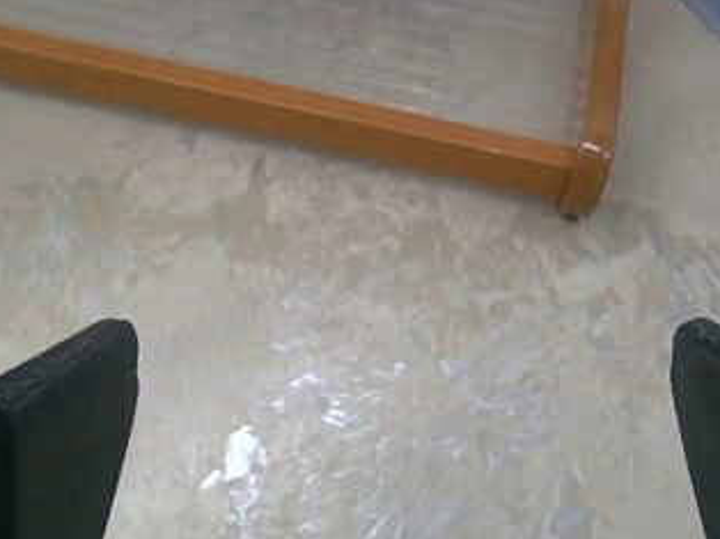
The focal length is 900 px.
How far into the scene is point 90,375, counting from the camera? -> About 129 millimeters.
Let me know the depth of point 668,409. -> Approximately 279 millimeters.
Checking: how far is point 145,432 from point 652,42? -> Best guess: 253 millimeters.
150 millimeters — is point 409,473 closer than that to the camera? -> no
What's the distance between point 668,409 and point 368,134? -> Roughly 132 millimeters in a straight line.
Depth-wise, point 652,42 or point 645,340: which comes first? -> Going with point 645,340.
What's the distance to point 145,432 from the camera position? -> About 266 millimeters.
